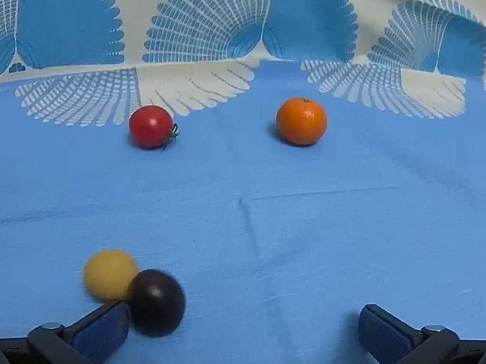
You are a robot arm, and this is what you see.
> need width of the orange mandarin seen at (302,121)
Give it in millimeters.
about 39 mm
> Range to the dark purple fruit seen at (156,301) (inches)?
about 5.4 in
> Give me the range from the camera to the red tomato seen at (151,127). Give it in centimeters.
about 23.6 cm
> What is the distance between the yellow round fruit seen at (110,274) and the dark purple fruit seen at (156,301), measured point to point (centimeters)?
about 2.6 cm
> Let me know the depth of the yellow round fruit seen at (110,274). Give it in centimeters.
about 14.6 cm
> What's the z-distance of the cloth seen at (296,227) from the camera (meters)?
about 0.195 m
